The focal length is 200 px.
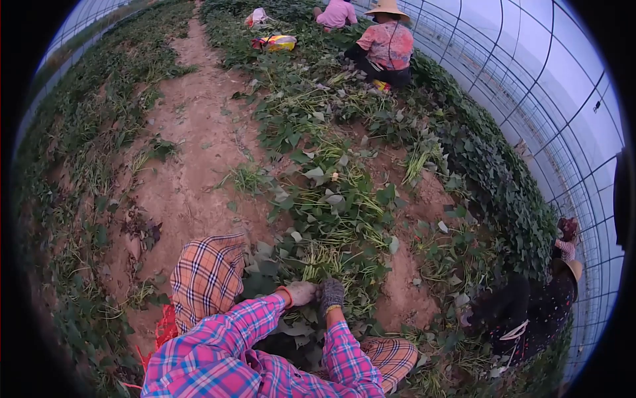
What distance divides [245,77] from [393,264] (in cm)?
164.4

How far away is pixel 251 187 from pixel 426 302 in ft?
3.210

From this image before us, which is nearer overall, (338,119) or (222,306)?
(222,306)

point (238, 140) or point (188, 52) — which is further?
point (188, 52)

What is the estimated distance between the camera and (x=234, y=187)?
0.868 metres

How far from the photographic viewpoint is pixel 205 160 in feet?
2.918

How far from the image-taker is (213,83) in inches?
51.51

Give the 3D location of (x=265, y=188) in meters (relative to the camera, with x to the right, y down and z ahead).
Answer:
(-0.270, -0.050, 0.959)

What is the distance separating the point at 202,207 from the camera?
79.4cm

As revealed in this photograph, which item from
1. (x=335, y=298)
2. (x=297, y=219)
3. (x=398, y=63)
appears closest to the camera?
(x=335, y=298)

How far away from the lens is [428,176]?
109.6 cm

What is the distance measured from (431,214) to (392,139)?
1.615ft

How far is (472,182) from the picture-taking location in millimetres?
1169

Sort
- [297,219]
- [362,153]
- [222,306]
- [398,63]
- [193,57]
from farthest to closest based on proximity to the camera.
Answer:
[193,57] → [398,63] → [362,153] → [297,219] → [222,306]

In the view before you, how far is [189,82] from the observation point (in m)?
1.183

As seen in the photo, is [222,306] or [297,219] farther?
[297,219]

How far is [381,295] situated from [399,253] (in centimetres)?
19.8

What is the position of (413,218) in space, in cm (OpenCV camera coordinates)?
(52.2, 11.0, 105.7)

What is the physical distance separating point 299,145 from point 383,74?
924mm

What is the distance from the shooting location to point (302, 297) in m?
0.513

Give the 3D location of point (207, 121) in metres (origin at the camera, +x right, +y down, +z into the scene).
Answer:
(-0.697, -0.472, 1.038)

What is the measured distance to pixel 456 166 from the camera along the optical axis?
1.235m

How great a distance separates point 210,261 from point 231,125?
103.4 centimetres
